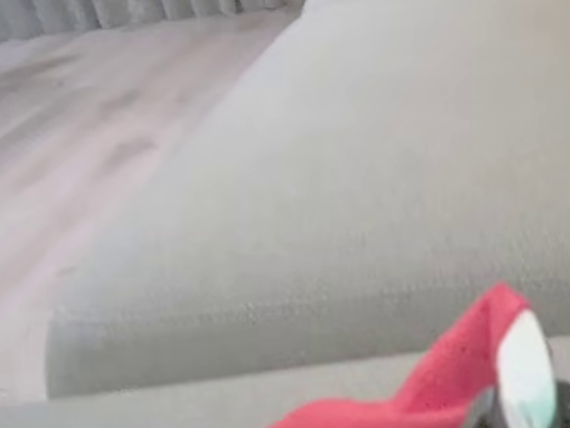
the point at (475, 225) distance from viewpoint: 21 inches.
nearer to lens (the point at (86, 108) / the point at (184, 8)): The point at (86, 108).
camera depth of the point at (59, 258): 62 inches.
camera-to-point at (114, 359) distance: 23 inches.
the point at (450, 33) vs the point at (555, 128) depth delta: 15 inches.
